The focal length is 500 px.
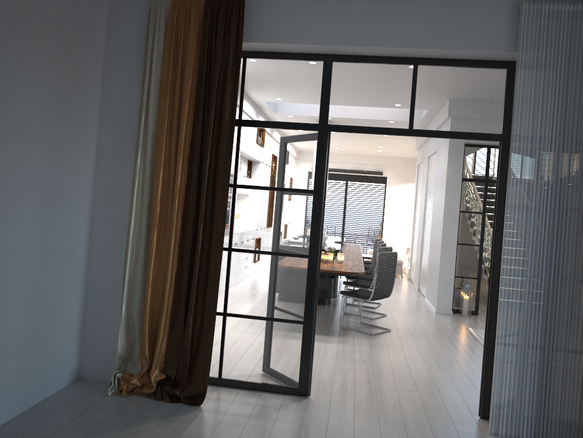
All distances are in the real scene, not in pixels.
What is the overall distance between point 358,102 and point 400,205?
12644mm

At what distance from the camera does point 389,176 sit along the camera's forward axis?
16277 millimetres

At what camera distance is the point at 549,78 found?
11.6 ft

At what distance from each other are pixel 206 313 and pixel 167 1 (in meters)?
2.39

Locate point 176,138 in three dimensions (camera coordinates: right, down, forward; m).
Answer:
(-0.87, -0.51, 3.83)

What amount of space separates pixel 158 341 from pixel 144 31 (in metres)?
2.38

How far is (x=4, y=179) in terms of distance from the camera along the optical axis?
2985 millimetres

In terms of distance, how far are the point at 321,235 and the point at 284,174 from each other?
57 centimetres

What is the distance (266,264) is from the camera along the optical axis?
13.2 feet

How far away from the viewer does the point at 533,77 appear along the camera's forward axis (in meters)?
3.54

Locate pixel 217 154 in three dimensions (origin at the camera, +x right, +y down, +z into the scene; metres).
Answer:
(-0.55, -0.38, 3.76)

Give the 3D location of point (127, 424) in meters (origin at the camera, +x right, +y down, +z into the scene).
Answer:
(-1.06, 1.41, 3.26)

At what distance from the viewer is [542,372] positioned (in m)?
3.52

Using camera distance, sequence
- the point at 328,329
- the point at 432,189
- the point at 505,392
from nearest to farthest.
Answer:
1. the point at 505,392
2. the point at 328,329
3. the point at 432,189

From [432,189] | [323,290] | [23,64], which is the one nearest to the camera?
[23,64]

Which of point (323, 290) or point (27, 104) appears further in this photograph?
point (323, 290)

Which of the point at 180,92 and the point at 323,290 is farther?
the point at 323,290

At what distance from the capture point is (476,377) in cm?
480

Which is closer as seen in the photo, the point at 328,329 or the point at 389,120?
the point at 389,120

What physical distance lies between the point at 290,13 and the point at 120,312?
2.58m

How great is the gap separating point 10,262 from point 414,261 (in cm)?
950

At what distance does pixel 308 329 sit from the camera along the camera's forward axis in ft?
13.0

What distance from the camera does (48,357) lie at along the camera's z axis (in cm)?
356
